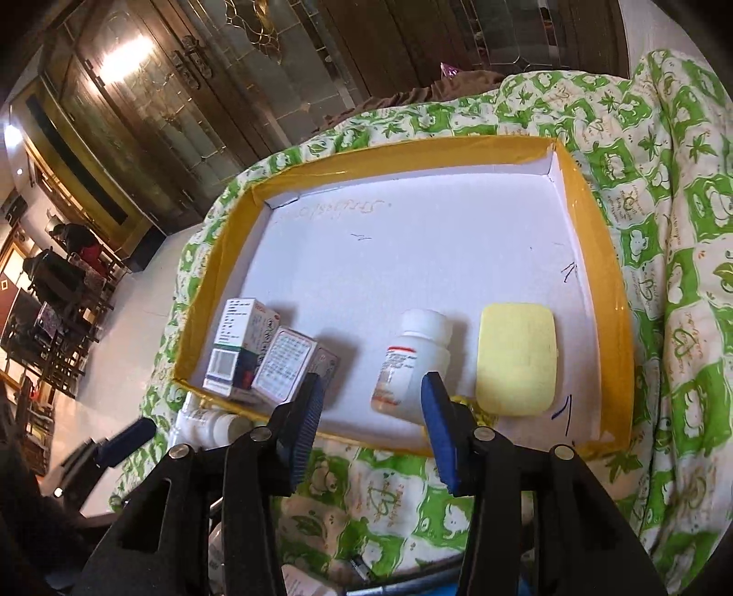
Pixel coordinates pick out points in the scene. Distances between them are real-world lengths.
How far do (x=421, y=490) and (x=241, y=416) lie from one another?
136 millimetres

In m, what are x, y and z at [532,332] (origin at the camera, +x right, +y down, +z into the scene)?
(0.089, 0.012, 0.135)

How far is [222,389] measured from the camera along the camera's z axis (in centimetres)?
17.4

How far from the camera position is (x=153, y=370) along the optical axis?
0.277 metres

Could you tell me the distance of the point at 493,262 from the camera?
0.595 ft

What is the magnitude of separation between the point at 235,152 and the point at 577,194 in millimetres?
1510

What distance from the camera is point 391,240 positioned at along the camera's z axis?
8.65 inches

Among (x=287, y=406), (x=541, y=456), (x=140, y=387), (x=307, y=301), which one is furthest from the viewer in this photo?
(x=140, y=387)

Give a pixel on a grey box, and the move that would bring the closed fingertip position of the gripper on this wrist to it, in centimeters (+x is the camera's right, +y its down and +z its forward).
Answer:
[287,369], offset (-5.0, -0.1, 3.3)

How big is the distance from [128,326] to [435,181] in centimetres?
236.4

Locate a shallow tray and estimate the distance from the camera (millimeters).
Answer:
(609,294), 118 millimeters

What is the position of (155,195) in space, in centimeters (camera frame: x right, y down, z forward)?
(-169.4, -90.2, 161.9)

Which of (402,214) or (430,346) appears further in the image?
(402,214)

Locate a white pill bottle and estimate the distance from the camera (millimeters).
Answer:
(410,365), 140 millimeters

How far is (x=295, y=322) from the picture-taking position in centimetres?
21.8

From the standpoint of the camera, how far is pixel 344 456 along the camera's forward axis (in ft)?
0.521

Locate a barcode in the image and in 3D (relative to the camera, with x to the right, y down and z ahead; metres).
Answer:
(222, 364), at (-0.107, 0.040, 0.183)

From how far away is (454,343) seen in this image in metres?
0.168

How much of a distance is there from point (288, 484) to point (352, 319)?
0.143 metres

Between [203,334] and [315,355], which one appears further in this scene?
[203,334]

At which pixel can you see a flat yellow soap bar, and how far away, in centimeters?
(516,360), 13.4 centimeters

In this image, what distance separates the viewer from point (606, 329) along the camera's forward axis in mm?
120
